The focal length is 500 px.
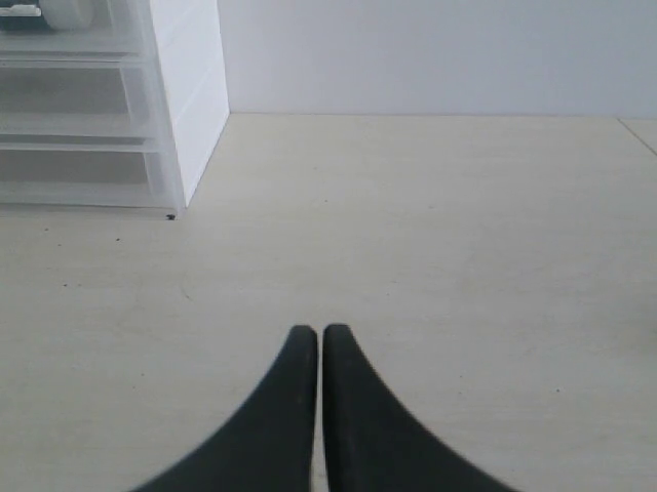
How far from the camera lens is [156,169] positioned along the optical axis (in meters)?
0.459

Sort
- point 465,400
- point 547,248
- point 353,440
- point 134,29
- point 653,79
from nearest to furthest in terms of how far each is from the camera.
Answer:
1. point 353,440
2. point 465,400
3. point 134,29
4. point 547,248
5. point 653,79

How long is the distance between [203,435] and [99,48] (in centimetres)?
29.9

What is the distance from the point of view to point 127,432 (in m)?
0.296

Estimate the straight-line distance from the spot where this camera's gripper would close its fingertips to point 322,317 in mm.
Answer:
253

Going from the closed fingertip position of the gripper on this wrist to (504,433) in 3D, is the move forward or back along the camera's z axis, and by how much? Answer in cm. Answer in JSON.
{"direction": "forward", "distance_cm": 17.6}

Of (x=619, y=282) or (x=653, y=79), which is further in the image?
(x=653, y=79)

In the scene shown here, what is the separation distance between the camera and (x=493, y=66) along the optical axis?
0.632m

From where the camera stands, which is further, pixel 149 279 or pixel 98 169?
pixel 98 169

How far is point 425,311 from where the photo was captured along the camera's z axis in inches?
14.81

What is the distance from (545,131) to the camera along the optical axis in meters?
0.637

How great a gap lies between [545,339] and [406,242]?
5.46 inches

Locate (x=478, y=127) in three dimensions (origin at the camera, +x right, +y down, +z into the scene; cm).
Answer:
(19.3, -12.4, 64.7)

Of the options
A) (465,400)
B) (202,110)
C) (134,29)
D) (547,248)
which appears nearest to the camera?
(465,400)

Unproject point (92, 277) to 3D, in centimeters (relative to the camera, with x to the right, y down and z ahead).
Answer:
(-18.7, 4.2, 40.7)

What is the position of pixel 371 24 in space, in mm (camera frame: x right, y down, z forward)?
(52, -239, 606)

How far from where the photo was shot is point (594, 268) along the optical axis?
419mm

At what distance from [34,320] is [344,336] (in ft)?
1.103

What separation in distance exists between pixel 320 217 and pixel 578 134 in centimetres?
36.5

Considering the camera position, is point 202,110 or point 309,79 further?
point 309,79

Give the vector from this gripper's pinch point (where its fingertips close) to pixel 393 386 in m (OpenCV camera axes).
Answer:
(0.043, 0.071, 0.201)

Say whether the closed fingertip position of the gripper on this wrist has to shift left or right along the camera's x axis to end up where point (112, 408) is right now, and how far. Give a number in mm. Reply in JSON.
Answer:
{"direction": "left", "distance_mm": 129}

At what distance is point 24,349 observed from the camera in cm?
34.6

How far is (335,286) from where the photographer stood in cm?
39.8

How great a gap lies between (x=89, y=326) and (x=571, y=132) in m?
0.576

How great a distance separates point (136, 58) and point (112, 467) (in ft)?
0.957

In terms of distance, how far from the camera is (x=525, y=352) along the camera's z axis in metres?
0.346
